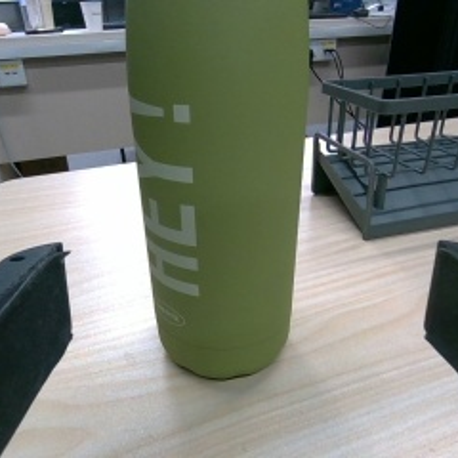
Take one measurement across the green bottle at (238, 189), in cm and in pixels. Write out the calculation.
Real size ≈ 6.6 cm
Edge pixels: (140, 189), (300, 189)
Apparent size = 300 - 140 = 160 px
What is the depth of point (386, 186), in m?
0.320
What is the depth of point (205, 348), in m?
0.190
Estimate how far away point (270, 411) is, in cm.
18.8
